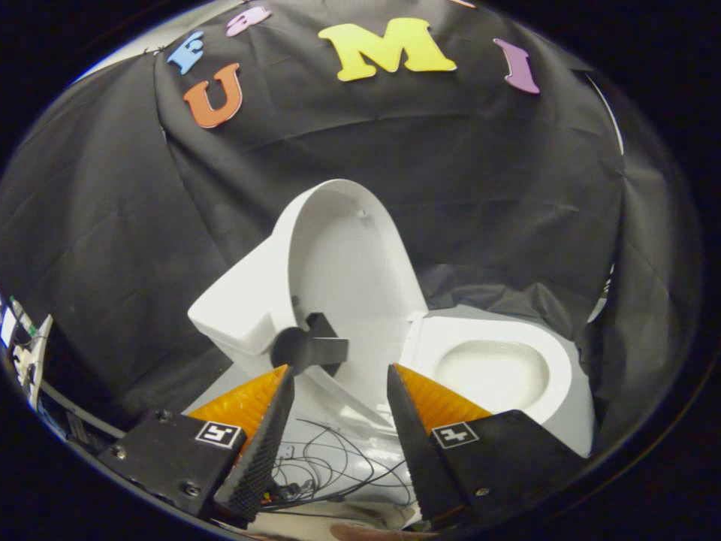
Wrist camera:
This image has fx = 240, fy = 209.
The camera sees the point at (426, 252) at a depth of 100.4 centimetres.
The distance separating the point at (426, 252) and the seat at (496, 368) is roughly 65.5 centimetres.
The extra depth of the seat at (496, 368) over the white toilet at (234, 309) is 22.7 centimetres.
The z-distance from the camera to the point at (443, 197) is 80.7 centimetres.
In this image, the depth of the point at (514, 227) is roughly 81.2 centimetres.
